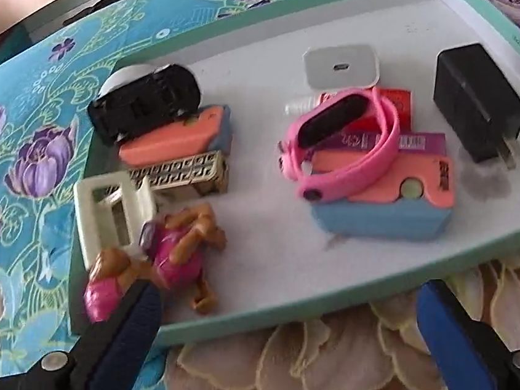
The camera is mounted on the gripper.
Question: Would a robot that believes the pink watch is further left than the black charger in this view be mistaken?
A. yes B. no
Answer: B. no

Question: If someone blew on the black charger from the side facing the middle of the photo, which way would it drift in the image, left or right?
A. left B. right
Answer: B. right

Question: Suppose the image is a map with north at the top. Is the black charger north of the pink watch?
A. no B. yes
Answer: B. yes

